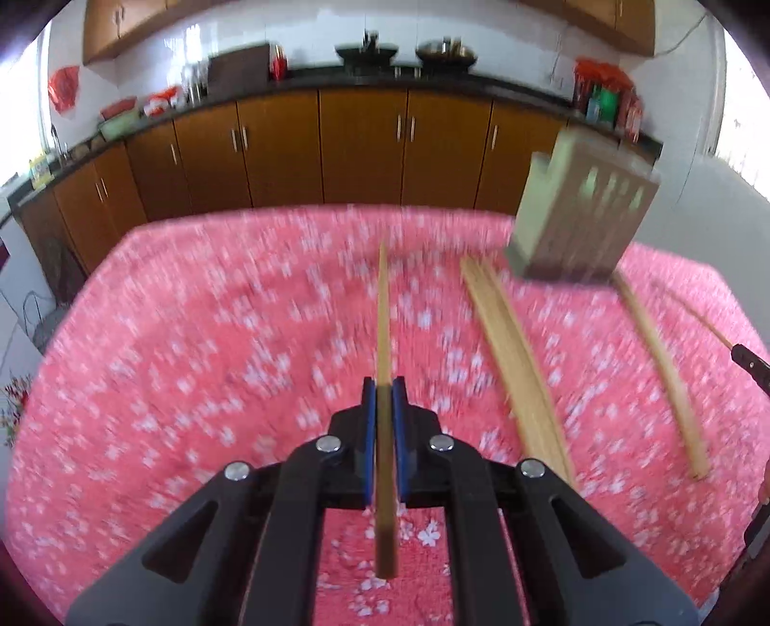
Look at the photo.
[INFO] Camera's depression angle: 47°
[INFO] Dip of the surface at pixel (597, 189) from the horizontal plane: 85°
